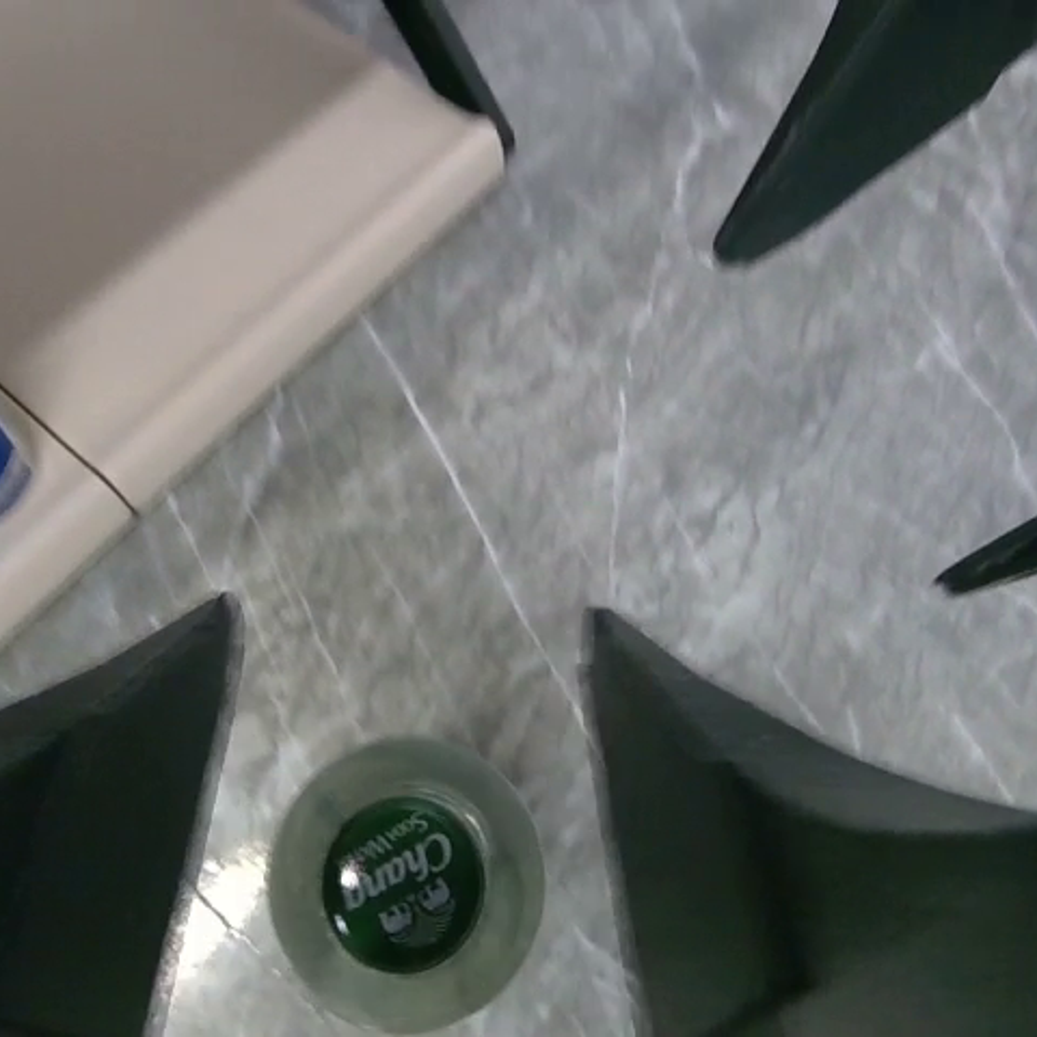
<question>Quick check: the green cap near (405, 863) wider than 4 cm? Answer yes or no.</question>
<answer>No.</answer>
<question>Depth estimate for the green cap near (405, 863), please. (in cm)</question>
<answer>13.5 cm.</answer>
